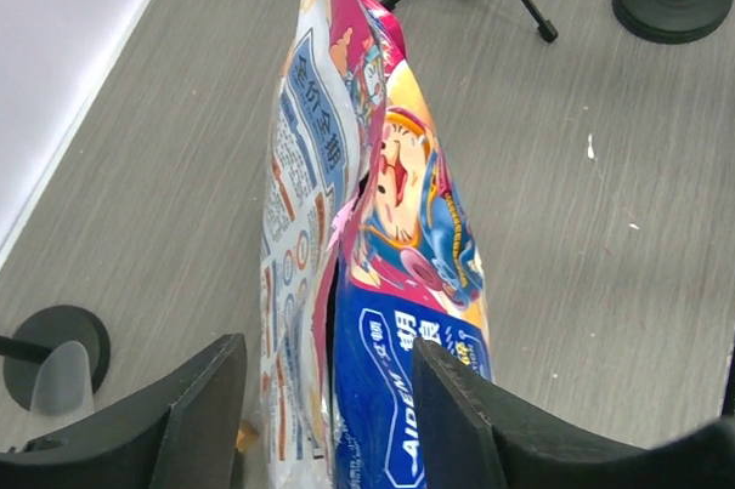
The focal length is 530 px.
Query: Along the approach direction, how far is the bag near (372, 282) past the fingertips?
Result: 2.8 in.
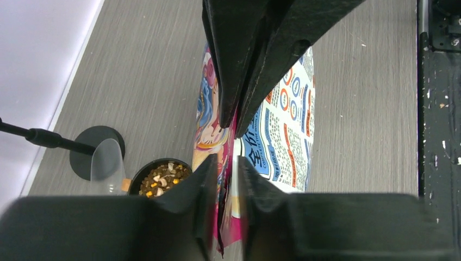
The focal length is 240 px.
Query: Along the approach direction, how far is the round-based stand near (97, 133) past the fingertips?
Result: 8.4 in.
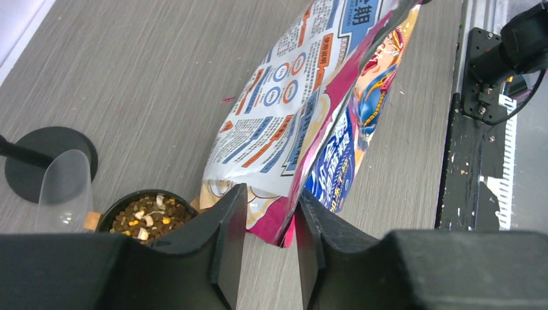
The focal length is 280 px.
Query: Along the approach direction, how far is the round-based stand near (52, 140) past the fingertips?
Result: 7.2 in.
